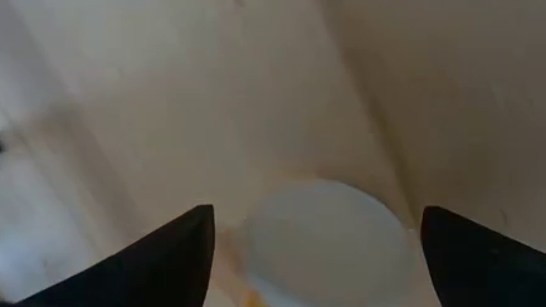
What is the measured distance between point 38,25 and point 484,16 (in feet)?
0.480

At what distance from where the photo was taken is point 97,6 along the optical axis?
0.437ft

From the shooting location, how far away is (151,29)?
0.418 ft

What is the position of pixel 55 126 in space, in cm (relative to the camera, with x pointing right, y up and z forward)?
(-9.0, 1.1, 17.3)

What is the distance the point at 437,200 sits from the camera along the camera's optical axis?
11.0cm

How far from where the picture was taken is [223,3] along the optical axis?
0.112 meters

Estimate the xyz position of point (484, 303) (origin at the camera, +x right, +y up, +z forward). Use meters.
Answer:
(0.042, -0.030, 0.078)

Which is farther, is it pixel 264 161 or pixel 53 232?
pixel 53 232

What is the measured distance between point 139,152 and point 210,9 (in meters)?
0.067

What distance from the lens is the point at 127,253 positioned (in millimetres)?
76

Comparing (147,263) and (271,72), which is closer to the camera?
(147,263)

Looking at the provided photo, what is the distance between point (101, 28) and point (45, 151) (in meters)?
0.077

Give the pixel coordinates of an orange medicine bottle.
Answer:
(317,273)

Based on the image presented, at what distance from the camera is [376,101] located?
0.105 meters

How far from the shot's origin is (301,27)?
4.15 inches

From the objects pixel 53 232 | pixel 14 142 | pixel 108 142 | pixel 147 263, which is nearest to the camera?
pixel 147 263

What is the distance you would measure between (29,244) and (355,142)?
0.211m

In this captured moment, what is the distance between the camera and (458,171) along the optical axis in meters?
0.104
